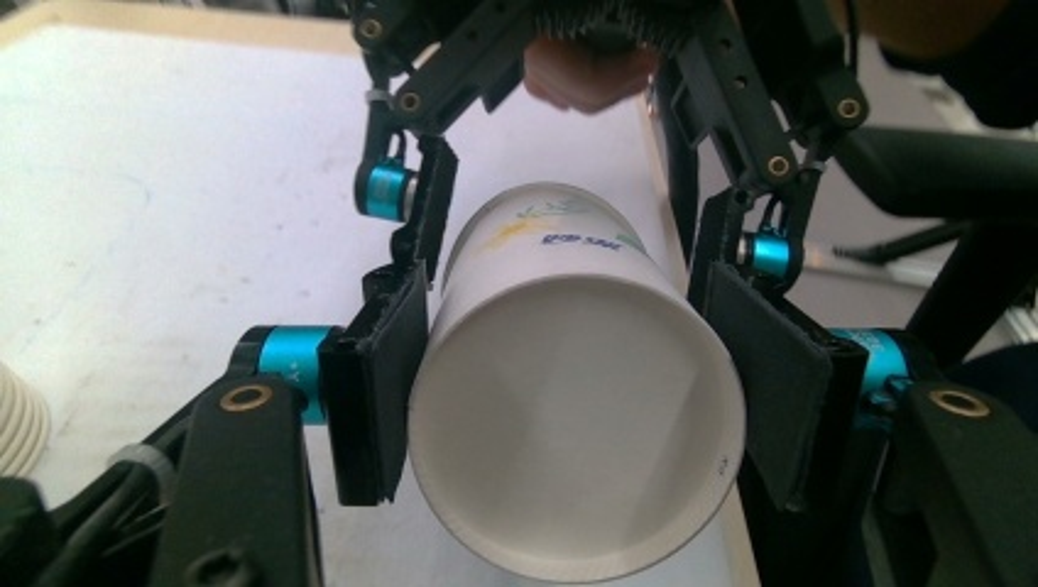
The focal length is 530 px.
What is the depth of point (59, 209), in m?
0.293
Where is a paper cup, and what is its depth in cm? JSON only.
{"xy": [576, 417], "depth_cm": 8.5}
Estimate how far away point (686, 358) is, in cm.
8.3
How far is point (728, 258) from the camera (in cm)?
13.6
